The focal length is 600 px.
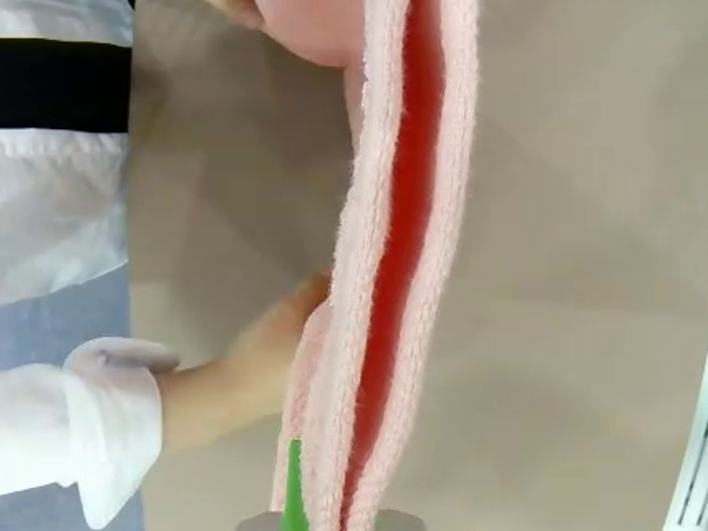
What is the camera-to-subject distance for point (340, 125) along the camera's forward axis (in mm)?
549

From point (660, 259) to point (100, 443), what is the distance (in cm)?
49.7

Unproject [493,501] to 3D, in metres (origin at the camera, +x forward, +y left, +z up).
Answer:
(0.573, -0.145, -0.240)

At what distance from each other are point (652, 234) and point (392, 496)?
14.51 inches

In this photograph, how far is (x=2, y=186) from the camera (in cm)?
44.3

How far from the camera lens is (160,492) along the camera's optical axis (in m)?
0.648

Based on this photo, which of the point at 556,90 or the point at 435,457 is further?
the point at 435,457

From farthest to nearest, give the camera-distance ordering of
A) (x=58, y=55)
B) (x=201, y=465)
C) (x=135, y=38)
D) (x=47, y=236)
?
(x=201, y=465), (x=135, y=38), (x=47, y=236), (x=58, y=55)

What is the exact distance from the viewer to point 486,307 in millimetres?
548

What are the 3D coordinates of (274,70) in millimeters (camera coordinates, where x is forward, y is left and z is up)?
(554, 75, 187)

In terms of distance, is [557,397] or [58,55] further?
[557,397]

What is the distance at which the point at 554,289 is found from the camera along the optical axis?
21.02 inches

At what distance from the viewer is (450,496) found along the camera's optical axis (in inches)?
22.85

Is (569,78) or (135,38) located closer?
(569,78)

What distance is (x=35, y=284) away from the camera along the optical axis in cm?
54.0

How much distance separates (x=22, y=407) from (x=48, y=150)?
0.788ft

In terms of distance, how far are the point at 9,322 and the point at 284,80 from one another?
1598mm

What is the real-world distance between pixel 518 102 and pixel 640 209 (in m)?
0.148

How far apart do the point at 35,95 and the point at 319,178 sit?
0.271 metres

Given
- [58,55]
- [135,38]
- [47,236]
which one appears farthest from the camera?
[135,38]

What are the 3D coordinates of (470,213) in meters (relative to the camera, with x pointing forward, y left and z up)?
(0.540, -0.105, 0.048)

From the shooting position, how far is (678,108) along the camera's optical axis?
0.488m

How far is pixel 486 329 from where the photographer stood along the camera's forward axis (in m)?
0.551
